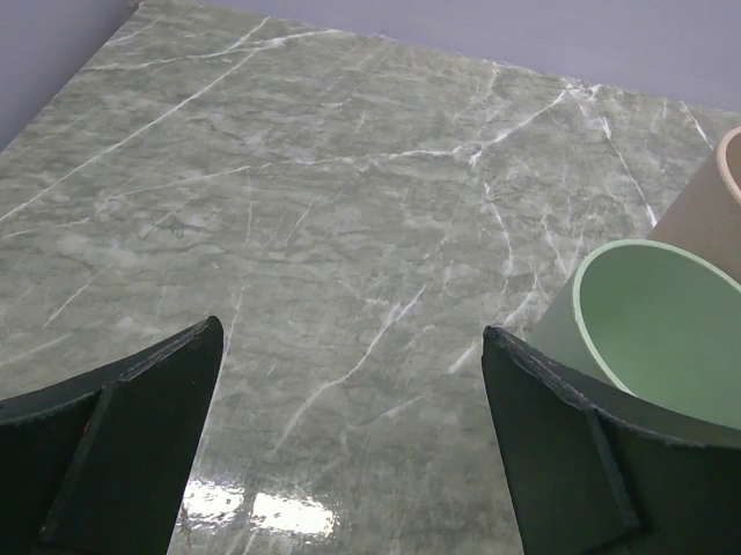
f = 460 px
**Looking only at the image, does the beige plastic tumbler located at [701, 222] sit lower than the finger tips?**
No

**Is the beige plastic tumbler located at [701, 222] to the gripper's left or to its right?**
Right

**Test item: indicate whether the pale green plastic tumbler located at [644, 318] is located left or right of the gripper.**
Right

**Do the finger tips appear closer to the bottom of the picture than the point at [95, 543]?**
No

